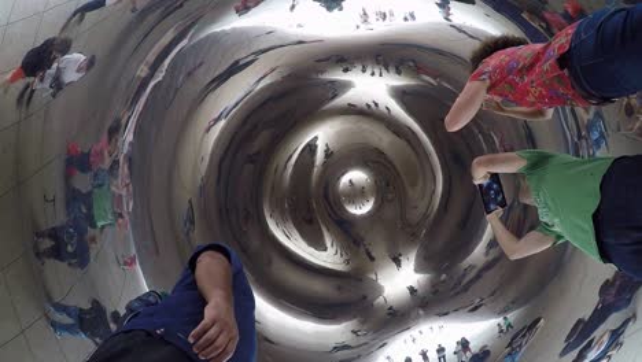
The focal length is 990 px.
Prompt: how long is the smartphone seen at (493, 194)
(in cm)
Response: ~16 centimetres

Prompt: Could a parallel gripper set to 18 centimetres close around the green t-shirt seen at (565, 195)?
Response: no

